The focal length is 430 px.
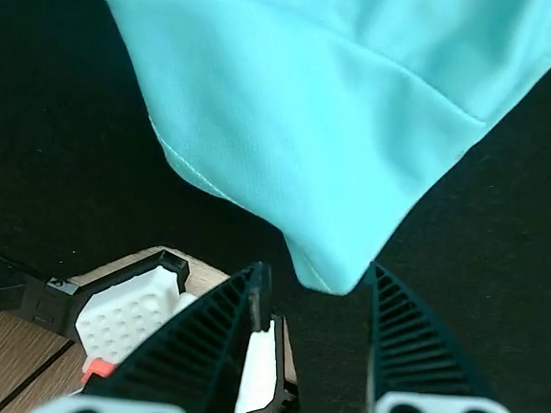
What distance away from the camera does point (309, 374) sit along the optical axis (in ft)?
0.815

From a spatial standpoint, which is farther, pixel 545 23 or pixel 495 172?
pixel 495 172

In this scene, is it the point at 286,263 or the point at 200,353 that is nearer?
the point at 200,353

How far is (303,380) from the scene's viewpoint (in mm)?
252

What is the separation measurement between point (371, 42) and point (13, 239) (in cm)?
19.6

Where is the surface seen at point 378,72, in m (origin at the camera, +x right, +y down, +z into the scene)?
(0.036, -0.047, 0.154)

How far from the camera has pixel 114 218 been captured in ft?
0.691

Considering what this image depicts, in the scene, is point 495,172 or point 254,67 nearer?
point 254,67

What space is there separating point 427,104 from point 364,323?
119 millimetres

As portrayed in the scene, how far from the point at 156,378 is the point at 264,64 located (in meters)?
0.095

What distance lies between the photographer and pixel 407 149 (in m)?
0.162

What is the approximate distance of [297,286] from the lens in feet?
0.710

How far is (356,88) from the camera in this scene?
15.5cm

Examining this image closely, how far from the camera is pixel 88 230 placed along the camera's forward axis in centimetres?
21.6

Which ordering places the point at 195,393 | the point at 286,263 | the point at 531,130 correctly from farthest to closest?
the point at 286,263 → the point at 531,130 → the point at 195,393

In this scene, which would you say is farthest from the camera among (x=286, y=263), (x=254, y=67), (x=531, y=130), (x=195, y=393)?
(x=286, y=263)

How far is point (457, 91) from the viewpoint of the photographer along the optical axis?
15.2cm

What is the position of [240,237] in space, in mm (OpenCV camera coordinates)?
(-17, 15, 207)

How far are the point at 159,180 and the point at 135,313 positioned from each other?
64 mm

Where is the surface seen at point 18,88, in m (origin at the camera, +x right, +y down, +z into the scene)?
(-0.106, -0.048, 0.182)

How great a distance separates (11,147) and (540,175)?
0.227m

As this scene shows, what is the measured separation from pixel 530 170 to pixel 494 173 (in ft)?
0.044

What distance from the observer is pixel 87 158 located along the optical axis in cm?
19.5
